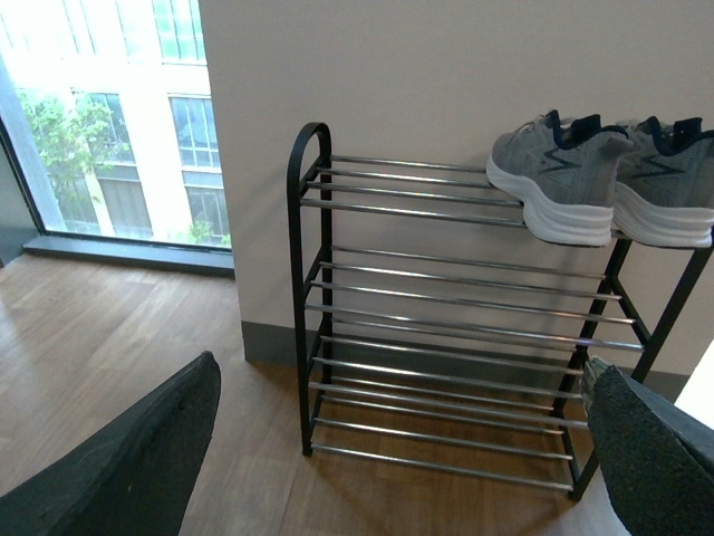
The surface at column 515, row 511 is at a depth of 69.2 centimeters.
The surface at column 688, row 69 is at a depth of 54.5 centimeters.
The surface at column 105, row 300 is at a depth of 121.6 centimeters.
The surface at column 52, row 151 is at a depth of 132.9 centimeters.
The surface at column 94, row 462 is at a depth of 6.5 centimeters.
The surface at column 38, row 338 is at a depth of 109.0 centimeters.
